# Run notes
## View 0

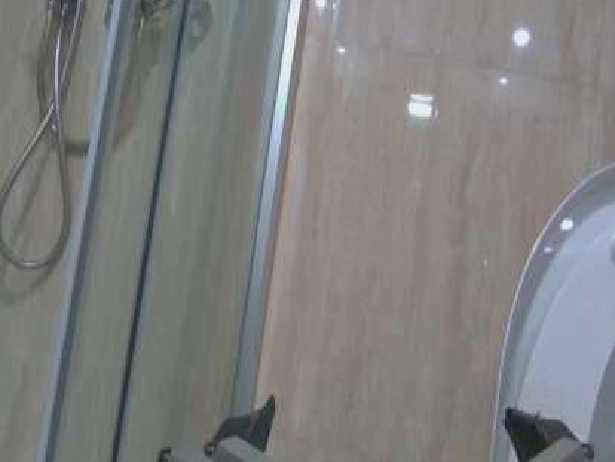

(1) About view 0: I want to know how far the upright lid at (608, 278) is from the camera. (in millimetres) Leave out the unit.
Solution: 535
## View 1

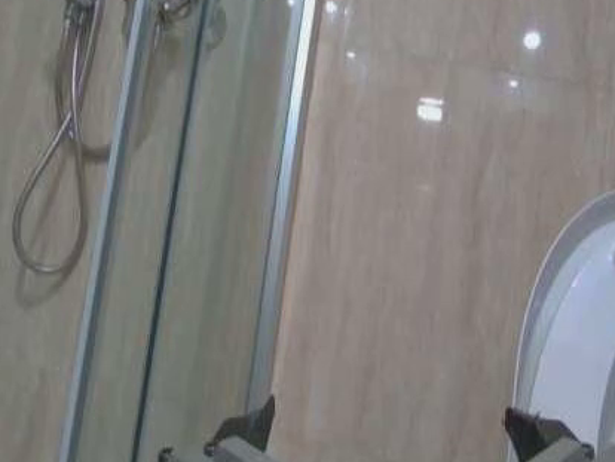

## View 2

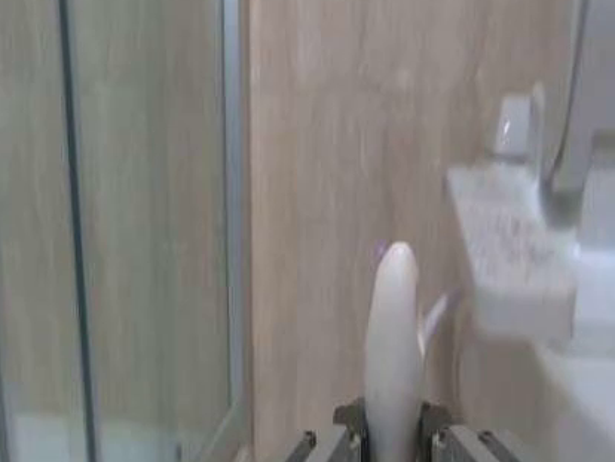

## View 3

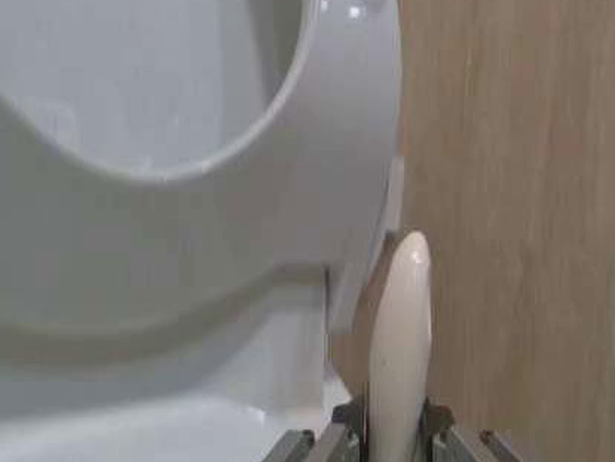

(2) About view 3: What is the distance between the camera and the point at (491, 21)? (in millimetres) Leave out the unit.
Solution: 619
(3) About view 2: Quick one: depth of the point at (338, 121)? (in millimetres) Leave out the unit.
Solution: 731
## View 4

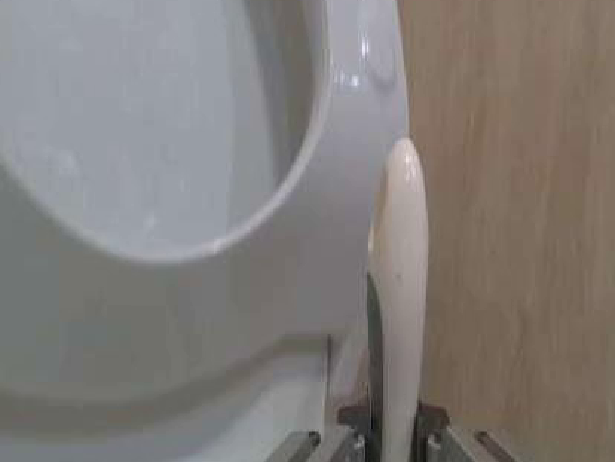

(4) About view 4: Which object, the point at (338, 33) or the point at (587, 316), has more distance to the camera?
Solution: point at (587, 316)
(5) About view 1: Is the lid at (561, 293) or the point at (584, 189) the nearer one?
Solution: lid at (561, 293)
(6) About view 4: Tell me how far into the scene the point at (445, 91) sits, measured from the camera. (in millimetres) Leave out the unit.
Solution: 696
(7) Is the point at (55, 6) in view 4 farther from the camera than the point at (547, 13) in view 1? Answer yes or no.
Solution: no
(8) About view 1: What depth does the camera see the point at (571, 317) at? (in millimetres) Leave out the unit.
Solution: 537
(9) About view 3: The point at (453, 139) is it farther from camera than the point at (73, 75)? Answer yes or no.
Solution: yes
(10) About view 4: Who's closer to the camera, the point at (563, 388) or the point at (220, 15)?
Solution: point at (220, 15)
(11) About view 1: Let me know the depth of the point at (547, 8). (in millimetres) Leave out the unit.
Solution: 920
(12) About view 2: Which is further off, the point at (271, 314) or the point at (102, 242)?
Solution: point at (271, 314)
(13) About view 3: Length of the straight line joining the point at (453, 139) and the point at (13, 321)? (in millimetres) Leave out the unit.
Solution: 547
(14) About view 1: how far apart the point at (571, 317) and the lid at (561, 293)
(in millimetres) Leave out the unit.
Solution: 27
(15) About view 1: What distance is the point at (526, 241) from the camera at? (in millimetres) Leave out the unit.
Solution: 859
